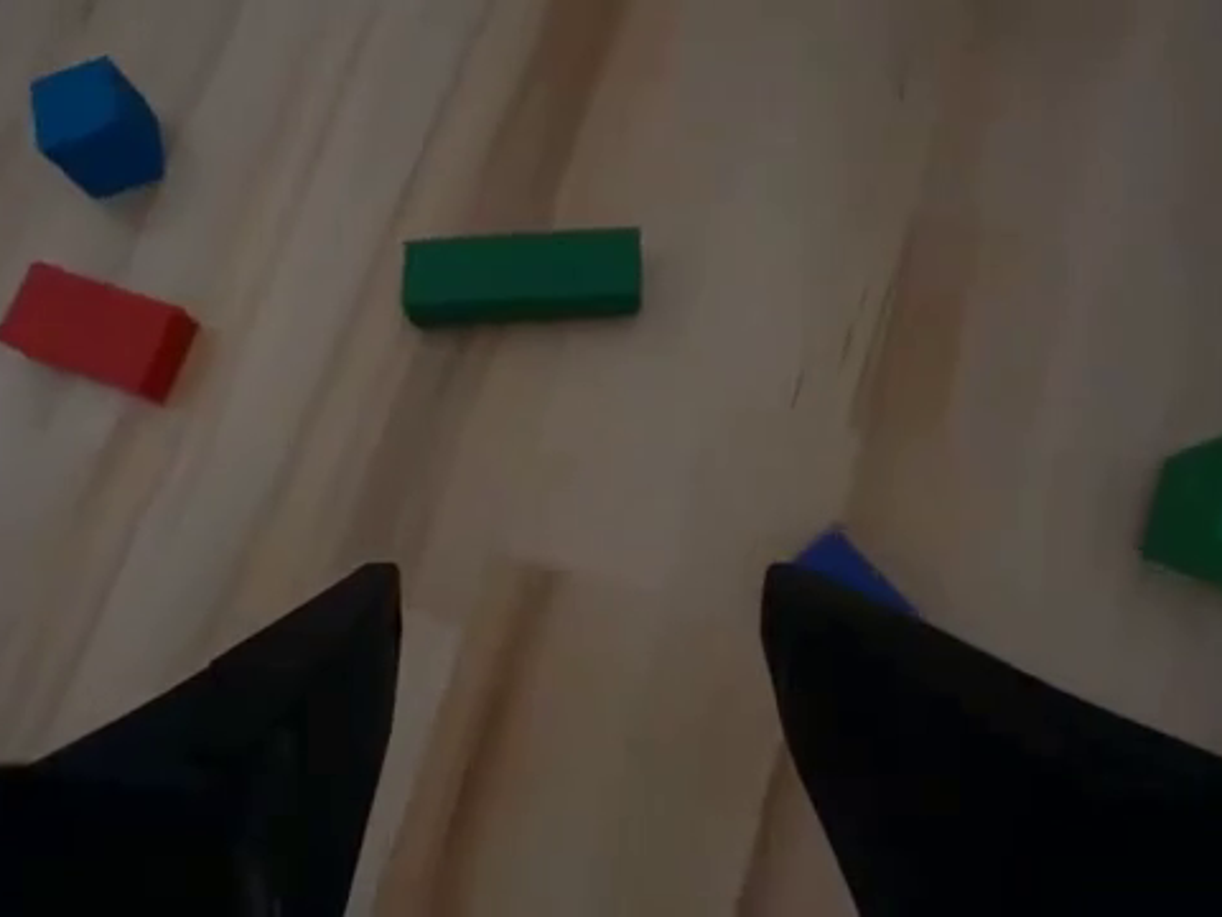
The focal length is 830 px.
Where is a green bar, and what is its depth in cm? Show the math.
Position in the image: (523, 276)
Opposite edges: (402, 284), (641, 270)
Span in pixels = sqrt((641 - 402)**2 + (284 - 270)**2) = 239 px
Actual span ~ 7.3 cm
Distance = focal length * actual span / span in pixels = 830 * 7.3 / 239 = 25.4 cm
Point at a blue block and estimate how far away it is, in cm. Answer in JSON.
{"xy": [100, 128], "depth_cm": 27.1}
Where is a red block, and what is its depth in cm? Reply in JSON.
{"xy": [100, 332], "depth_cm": 26.8}
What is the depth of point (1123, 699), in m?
0.21
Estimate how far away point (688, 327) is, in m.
0.25
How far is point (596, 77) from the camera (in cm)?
28.2
